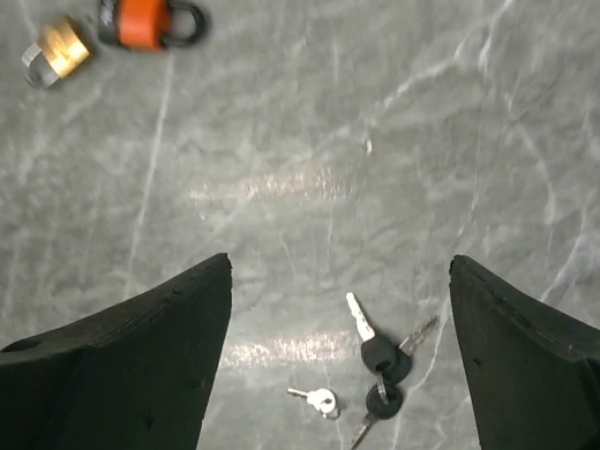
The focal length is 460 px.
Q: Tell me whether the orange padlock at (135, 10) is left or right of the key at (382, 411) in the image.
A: Left
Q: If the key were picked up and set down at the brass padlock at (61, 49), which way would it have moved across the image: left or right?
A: Left
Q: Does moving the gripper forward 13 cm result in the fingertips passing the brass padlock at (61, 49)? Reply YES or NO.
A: NO
